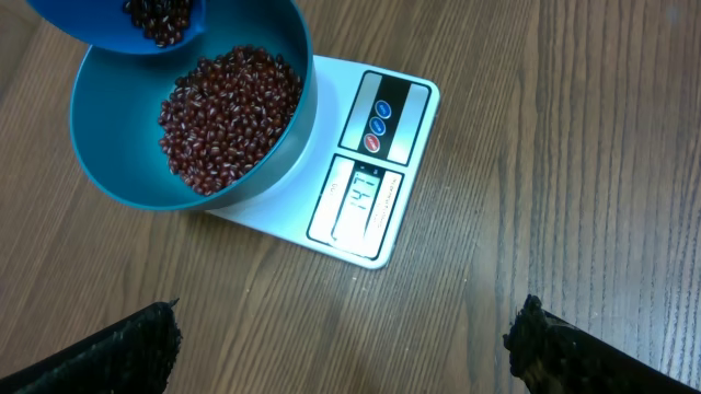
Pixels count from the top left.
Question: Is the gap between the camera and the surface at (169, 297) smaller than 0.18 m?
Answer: No

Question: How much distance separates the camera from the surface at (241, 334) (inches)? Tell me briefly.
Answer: The estimated depth of the surface at (241, 334) from the camera is 10.9 in.

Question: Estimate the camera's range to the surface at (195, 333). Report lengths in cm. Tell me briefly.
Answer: The camera is separated from the surface at (195, 333) by 28.5 cm.

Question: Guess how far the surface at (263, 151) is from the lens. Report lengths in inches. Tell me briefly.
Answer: The camera is separated from the surface at (263, 151) by 9.7 in.

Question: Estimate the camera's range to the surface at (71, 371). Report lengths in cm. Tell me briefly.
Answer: Seen from the camera, the surface at (71, 371) lies at a depth of 6.2 cm.

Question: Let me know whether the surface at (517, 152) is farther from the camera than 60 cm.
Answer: No

